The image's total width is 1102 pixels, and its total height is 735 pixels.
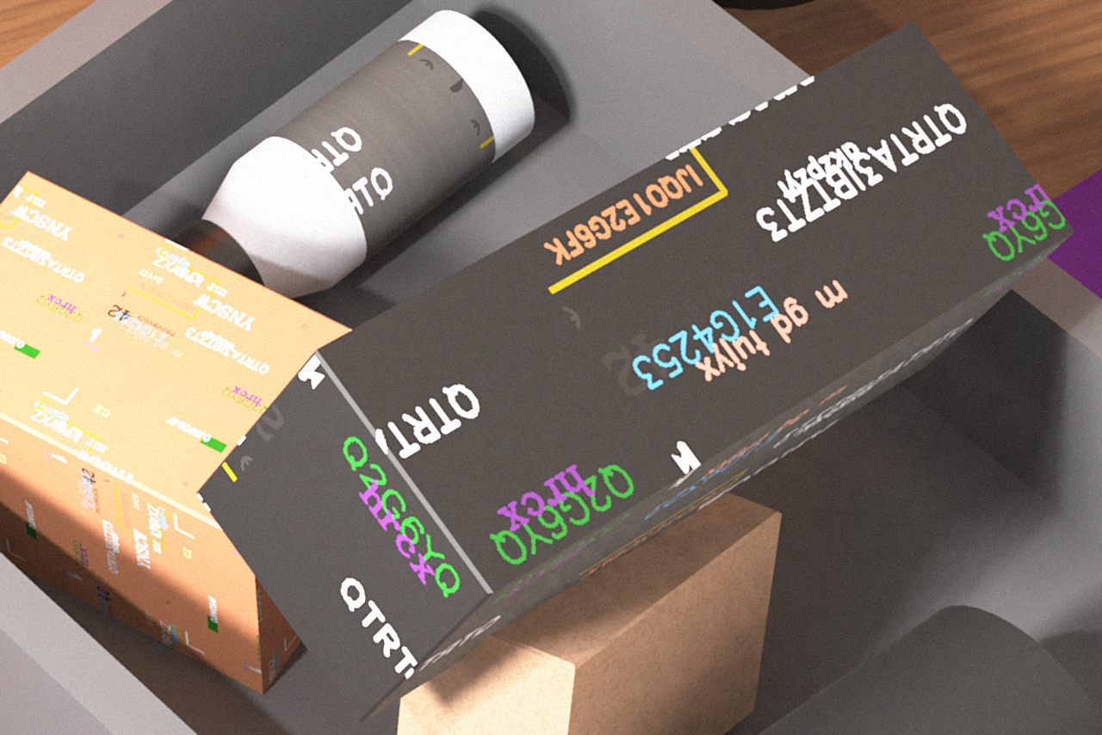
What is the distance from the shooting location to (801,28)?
117.6 cm

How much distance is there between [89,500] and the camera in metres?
1.011

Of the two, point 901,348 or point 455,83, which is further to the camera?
point 455,83

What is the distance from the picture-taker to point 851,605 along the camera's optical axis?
3.481 ft

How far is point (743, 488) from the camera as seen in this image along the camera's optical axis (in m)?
1.081

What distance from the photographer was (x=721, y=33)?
1.076 m

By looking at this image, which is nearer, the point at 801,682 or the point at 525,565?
the point at 525,565

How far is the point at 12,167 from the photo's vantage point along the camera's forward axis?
1.071 metres

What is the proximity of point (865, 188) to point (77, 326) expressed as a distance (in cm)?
20.0

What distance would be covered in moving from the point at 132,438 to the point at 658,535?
130 mm

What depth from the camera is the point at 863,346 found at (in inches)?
37.36

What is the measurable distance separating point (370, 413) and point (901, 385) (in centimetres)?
25.8

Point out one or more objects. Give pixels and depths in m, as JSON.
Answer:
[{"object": "bottle", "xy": [367, 159], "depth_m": 1.091}]

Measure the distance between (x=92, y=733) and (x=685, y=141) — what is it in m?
0.252

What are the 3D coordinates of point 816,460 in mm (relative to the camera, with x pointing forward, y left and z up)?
(1086, -70, -25)

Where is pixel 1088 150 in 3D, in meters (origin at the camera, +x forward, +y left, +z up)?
(1.153, -0.151, 0.061)

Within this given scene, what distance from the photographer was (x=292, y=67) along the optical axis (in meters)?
1.147
